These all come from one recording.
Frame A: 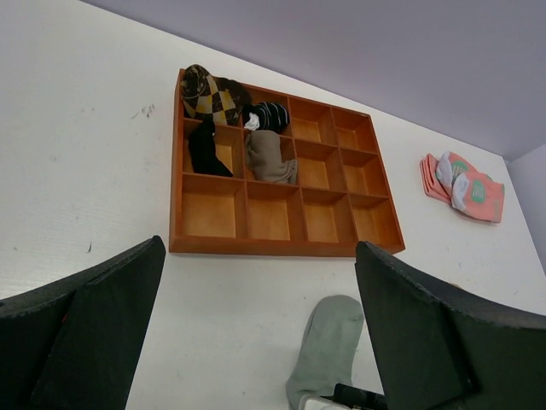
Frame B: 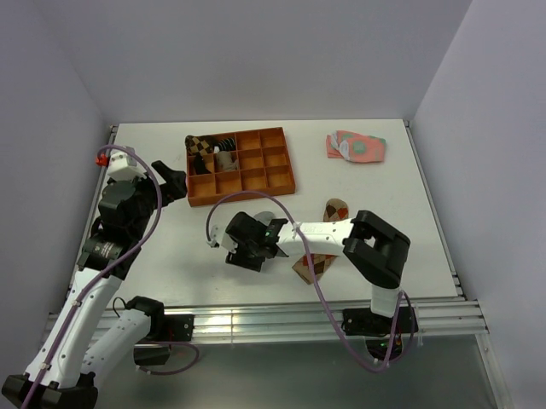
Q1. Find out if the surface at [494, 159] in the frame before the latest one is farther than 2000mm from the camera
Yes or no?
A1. no

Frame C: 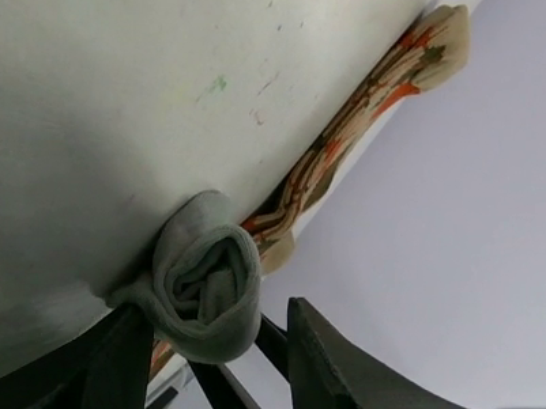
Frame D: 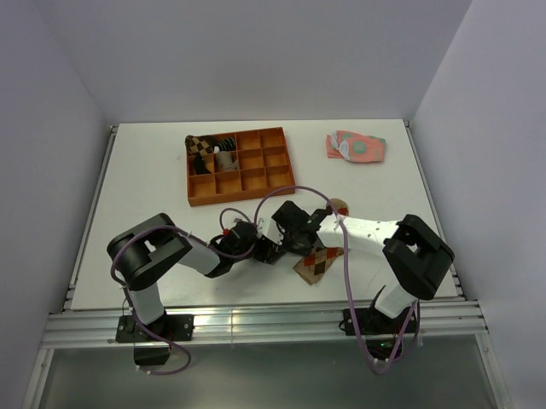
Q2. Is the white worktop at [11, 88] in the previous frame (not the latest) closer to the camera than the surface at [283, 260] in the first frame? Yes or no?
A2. yes

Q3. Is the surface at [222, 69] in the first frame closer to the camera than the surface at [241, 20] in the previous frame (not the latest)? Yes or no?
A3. no

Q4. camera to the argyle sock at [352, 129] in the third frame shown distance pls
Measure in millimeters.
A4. 276

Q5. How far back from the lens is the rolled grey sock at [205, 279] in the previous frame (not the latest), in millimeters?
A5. 141

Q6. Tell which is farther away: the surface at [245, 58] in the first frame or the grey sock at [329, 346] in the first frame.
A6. surface at [245, 58] in the first frame

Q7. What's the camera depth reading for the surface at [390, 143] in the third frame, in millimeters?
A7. 651

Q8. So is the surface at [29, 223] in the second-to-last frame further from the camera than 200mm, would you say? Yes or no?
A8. no

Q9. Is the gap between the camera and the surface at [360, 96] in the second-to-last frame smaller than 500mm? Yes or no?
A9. yes

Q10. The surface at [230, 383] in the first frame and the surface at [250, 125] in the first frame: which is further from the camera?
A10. surface at [250, 125] in the first frame

